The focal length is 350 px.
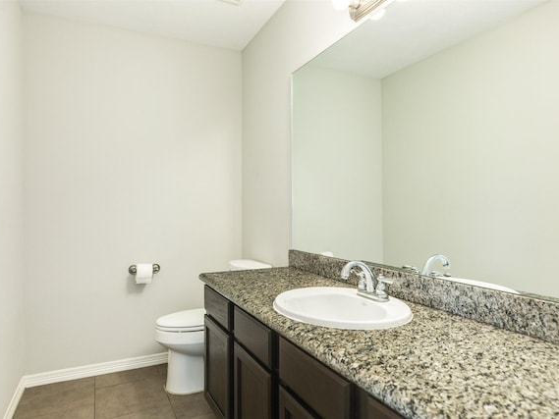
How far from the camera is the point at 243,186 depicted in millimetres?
2909

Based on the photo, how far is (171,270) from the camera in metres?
2.69

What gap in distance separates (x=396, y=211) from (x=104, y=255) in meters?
2.04

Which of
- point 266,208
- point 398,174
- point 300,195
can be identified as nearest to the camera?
point 398,174

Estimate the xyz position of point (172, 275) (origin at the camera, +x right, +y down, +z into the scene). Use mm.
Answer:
(-832, 510, 2699)

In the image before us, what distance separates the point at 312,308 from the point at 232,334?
0.38 m

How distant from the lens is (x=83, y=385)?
2.31m

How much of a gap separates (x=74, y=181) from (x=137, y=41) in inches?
44.6

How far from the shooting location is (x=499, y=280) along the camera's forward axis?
1.08 meters

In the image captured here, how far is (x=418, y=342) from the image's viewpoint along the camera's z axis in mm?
929

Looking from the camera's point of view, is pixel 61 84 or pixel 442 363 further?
pixel 61 84

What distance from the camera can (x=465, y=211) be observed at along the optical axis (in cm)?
118

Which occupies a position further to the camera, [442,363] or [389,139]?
[389,139]

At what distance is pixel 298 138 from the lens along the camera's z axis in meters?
2.10

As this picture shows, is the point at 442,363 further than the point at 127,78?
No

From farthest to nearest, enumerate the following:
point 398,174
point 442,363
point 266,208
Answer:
point 266,208 > point 398,174 > point 442,363

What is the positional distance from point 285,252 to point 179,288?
1004 mm

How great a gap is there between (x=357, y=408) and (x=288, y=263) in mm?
1400

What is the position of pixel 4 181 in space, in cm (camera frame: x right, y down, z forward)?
(-149, -15, 186)

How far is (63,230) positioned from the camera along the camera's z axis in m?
2.38

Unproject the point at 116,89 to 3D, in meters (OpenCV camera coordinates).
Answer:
(-1.19, -0.87, 2.53)

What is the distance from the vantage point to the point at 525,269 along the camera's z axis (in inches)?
40.0

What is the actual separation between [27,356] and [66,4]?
2.33 m
